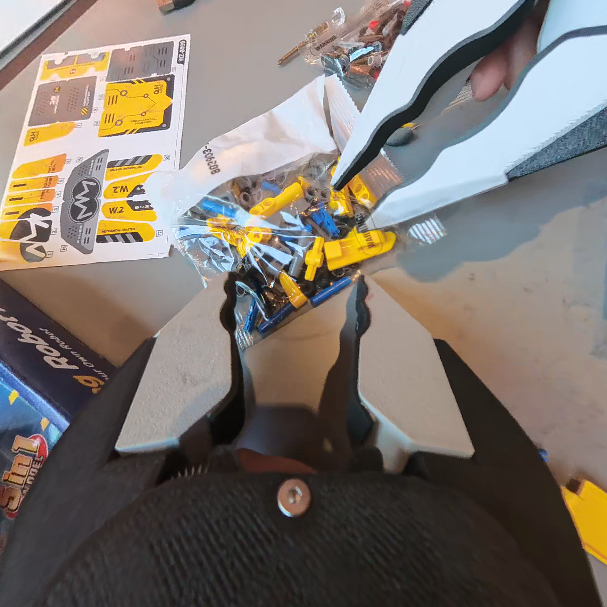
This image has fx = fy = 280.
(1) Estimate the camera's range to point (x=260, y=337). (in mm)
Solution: 152
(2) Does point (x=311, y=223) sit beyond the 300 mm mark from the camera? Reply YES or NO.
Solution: NO
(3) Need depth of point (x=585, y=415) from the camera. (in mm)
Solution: 131
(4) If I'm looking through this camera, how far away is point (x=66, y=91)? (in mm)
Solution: 212
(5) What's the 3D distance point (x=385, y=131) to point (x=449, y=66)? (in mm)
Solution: 30
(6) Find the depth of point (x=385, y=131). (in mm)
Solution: 128
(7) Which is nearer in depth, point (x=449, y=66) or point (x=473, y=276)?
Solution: point (x=449, y=66)
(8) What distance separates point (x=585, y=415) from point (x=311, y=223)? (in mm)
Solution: 158
